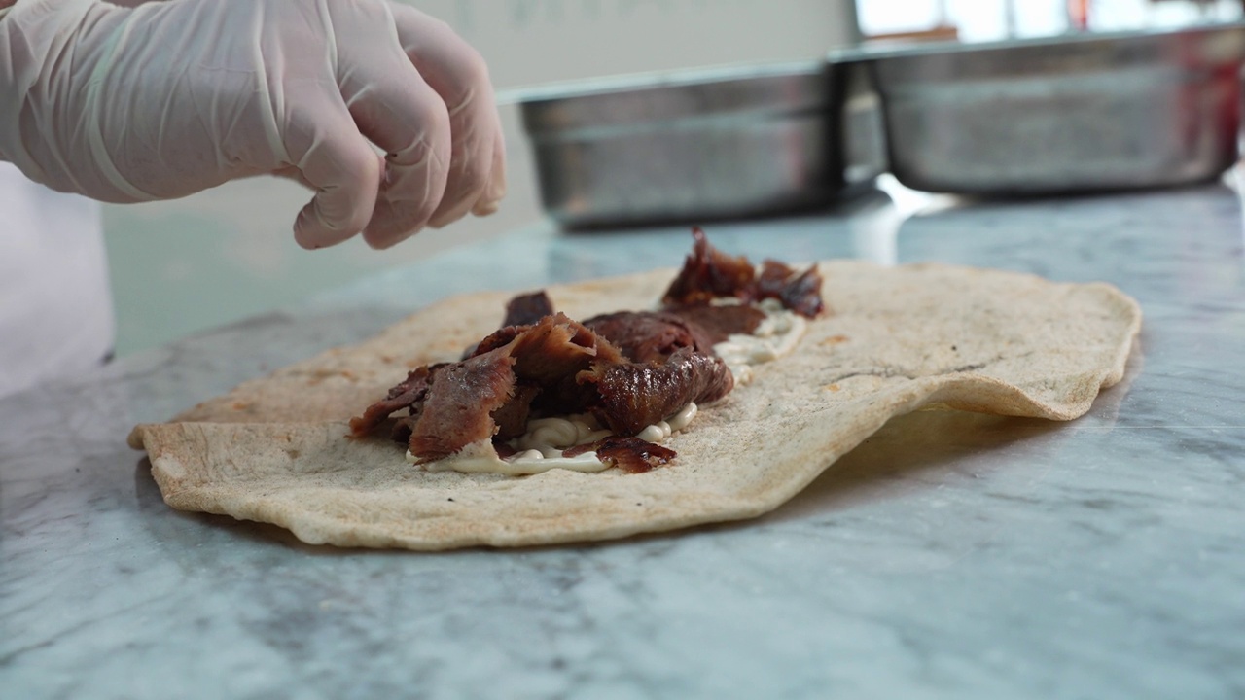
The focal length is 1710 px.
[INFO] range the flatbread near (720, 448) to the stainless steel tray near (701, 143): 48.7 cm
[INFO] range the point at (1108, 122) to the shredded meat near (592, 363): 48.3 cm
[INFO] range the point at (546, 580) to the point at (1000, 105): 56.8 cm
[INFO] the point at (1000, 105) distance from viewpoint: 90.9 cm
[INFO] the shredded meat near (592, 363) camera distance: 50.8 cm
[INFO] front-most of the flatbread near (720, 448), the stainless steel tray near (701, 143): The flatbread
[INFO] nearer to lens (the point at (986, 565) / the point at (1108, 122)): The point at (986, 565)
